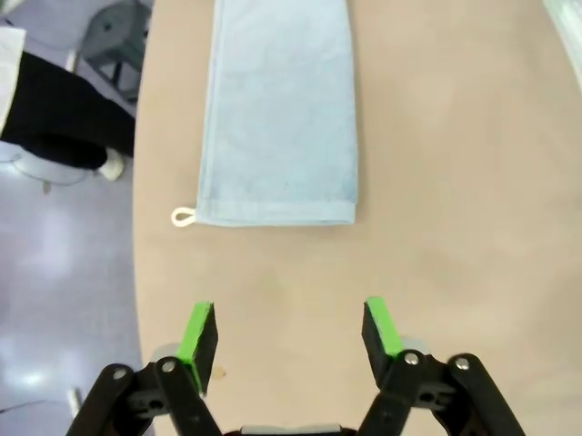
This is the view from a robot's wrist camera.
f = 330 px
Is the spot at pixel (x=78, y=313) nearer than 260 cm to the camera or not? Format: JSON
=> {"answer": true}
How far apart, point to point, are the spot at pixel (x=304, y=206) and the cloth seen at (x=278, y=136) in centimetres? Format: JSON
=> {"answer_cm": 8.1}
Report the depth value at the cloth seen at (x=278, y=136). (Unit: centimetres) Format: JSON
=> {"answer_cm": 34.6}
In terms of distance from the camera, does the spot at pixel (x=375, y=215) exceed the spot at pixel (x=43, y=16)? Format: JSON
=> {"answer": false}
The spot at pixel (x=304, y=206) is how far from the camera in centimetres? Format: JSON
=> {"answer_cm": 33.7}
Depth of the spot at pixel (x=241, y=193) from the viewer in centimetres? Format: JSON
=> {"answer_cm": 34.9}
